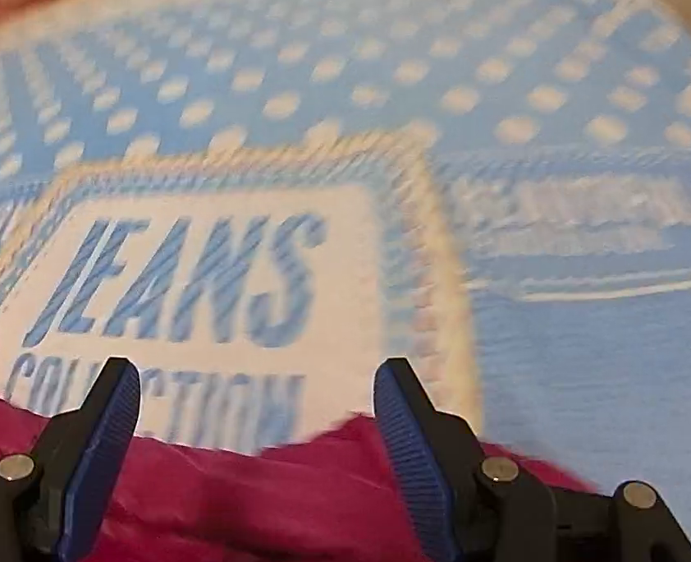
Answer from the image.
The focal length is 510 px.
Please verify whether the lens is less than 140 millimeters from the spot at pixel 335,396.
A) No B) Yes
A
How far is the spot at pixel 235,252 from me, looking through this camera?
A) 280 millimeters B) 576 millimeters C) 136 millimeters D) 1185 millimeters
A
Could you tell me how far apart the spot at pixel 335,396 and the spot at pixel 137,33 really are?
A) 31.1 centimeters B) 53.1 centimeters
B
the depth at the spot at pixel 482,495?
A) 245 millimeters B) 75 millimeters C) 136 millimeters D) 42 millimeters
B
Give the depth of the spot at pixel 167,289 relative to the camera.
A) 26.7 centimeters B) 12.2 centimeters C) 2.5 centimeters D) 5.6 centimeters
A
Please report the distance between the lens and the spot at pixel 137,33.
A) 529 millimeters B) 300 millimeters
A
